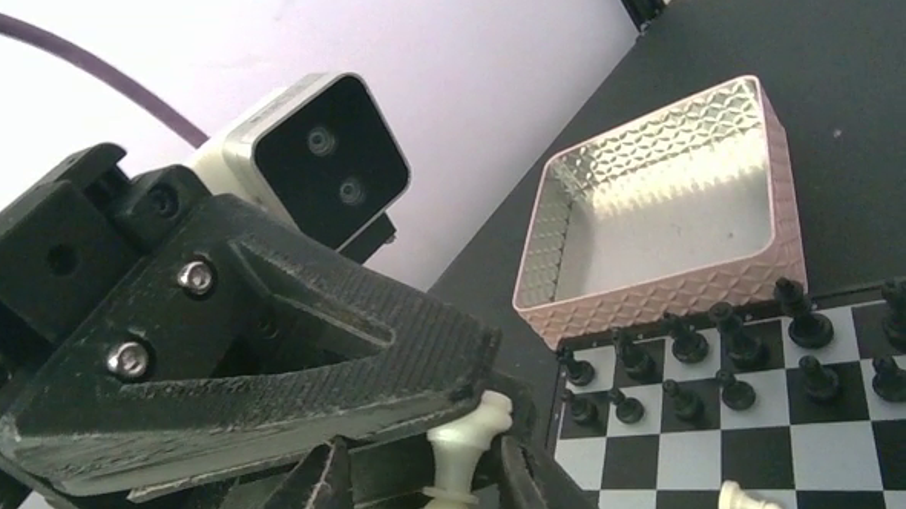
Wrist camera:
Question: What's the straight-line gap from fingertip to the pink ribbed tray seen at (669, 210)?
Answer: Roughly 407 millimetres.

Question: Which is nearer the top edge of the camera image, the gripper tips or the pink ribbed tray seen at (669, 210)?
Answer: The pink ribbed tray seen at (669, 210).

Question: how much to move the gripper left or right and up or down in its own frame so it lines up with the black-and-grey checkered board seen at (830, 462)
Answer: Right: 179 millimetres / down: 120 millimetres.

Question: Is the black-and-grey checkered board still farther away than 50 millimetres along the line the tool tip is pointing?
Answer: Yes.

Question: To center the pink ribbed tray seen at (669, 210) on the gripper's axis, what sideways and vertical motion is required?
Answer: Right: 185 millimetres / down: 87 millimetres.

